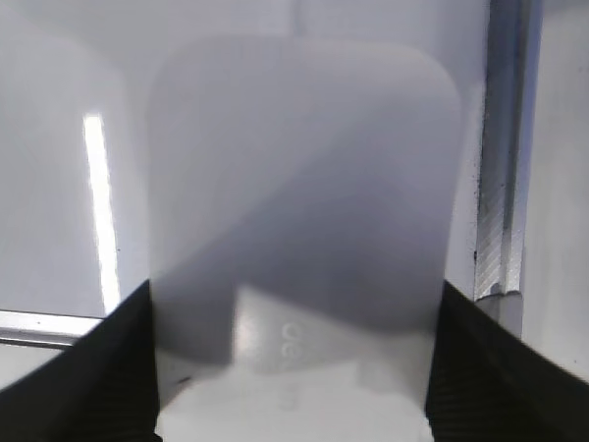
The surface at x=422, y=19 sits 18.9 centimeters from the camera.
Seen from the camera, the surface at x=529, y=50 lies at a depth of 18.4 centimeters.
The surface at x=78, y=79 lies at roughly 22.6 centimeters from the camera.
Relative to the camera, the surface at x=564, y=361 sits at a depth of 21.8 centimeters.
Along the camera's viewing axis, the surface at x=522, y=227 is 20.3 centimeters out.
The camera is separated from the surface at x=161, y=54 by 21.5 centimeters.
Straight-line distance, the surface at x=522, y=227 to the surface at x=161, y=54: 17.4 centimeters.
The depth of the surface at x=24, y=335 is 26.6 centimeters.
